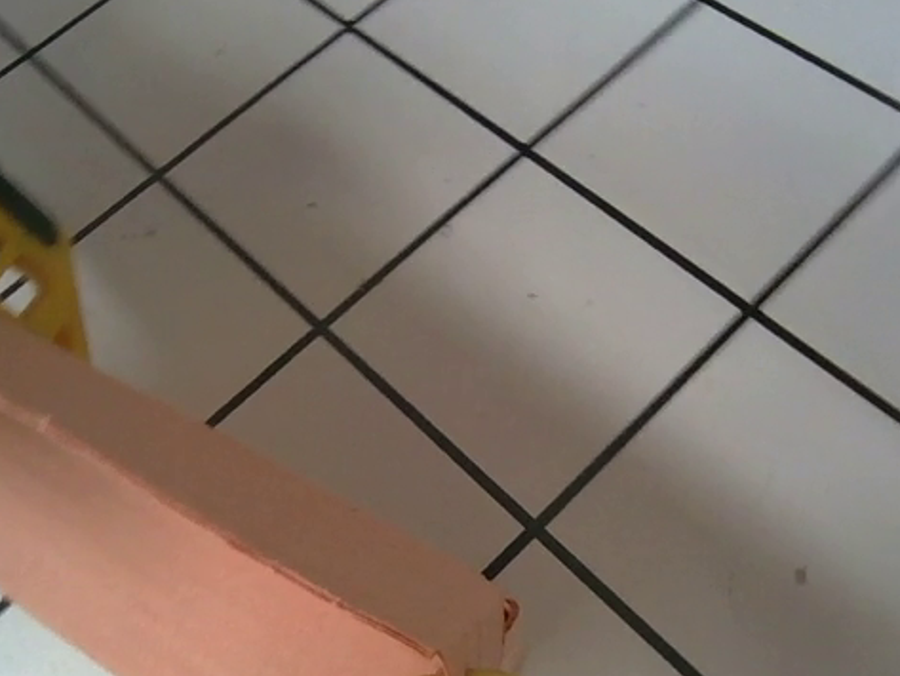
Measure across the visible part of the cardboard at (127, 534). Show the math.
True span ≈ 4.2 cm
Opposite edges: (70, 640), (189, 421)
Apparent span = sqrt((189 - 70)^2 + (640 - 421)^2) = 249 px
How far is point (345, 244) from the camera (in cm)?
26.7
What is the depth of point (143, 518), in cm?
11.9
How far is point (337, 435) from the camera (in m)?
0.240
